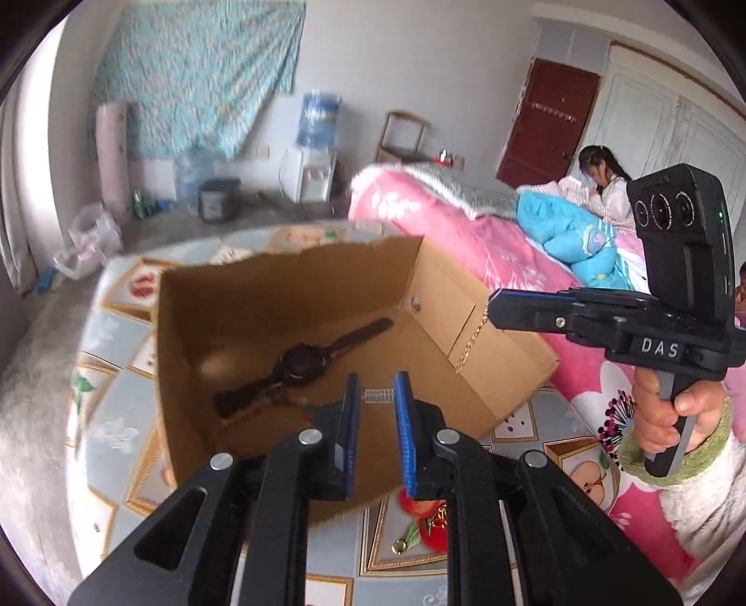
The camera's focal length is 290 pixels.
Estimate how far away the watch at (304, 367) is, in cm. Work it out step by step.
Real size: about 4.2 cm
Endpoints: (292, 347), (313, 382)
Size in pixels = sqrt((313 - 292)^2 + (382 - 347)^2) = 41 px
Distance from the camera = focal length * real size / size in pixels = 290 * 4.2 / 41 = 29.7 cm
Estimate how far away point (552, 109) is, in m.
1.75
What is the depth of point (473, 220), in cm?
65.5
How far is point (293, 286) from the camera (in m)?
0.28
